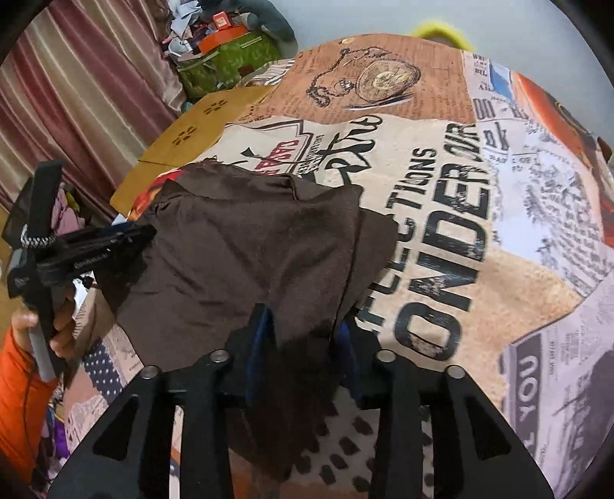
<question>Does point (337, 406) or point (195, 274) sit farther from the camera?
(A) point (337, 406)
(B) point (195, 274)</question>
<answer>B</answer>
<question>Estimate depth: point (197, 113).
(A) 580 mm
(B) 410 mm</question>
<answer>A</answer>
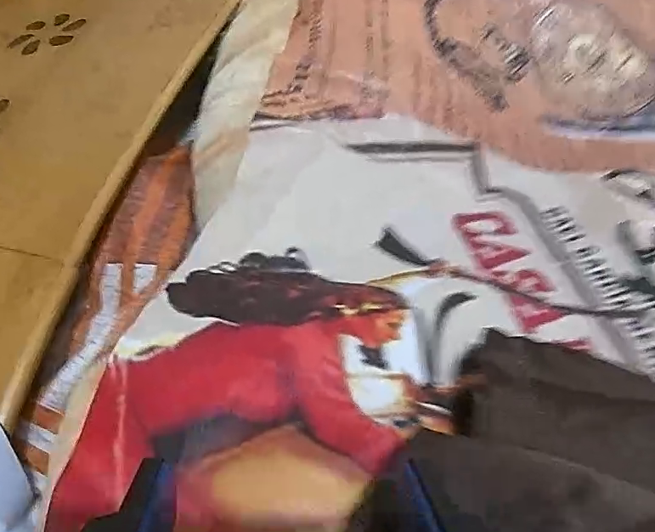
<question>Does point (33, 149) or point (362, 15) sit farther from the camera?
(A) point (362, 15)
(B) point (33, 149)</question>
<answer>A</answer>
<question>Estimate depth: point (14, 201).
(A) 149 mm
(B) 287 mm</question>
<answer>B</answer>
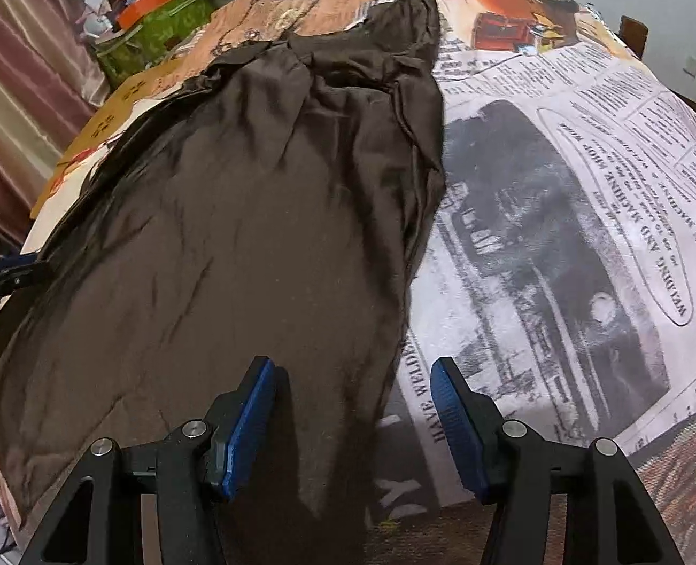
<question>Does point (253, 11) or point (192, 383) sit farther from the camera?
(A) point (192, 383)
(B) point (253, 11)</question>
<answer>B</answer>
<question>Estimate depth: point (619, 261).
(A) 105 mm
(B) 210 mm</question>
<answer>A</answer>
